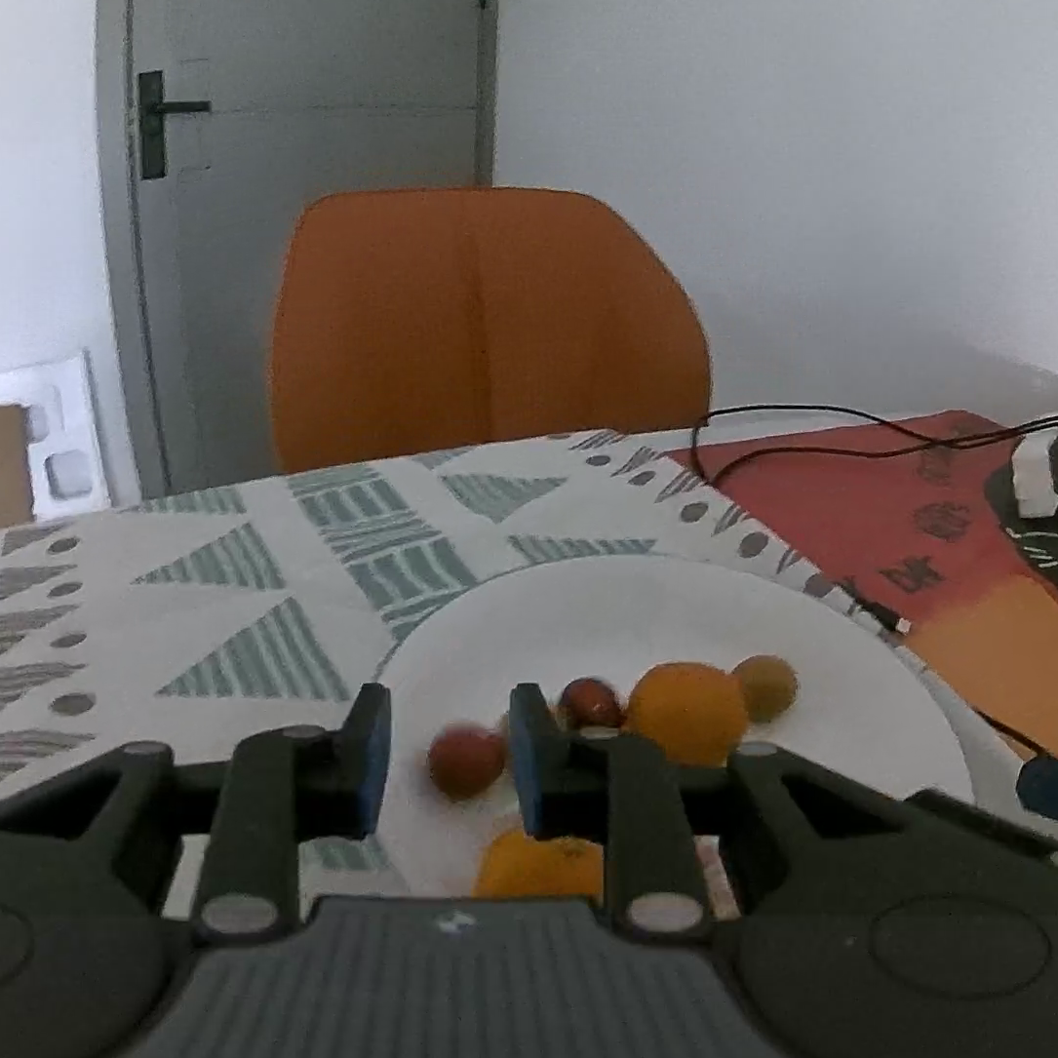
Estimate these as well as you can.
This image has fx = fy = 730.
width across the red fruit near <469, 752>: 3 centimetres
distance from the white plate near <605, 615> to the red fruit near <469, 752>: 10 centimetres
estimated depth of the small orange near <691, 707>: 23 centimetres
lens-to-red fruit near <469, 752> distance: 22 centimetres
